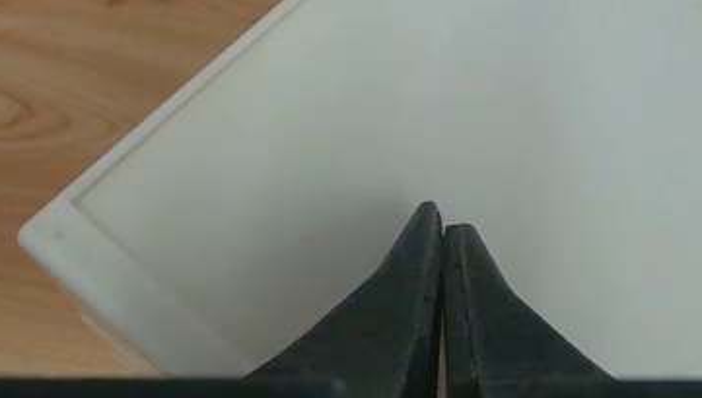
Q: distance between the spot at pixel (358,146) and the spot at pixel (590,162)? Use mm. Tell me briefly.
approx 46 mm
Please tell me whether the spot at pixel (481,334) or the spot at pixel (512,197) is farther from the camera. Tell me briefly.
The spot at pixel (512,197), by depth.
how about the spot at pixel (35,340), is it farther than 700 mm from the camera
No.
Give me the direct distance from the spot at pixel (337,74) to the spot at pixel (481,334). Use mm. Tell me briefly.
Roughly 77 mm.
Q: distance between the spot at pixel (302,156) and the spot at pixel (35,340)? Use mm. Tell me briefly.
Straight line: 253 mm.
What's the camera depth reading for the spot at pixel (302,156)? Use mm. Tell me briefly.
About 152 mm from the camera.
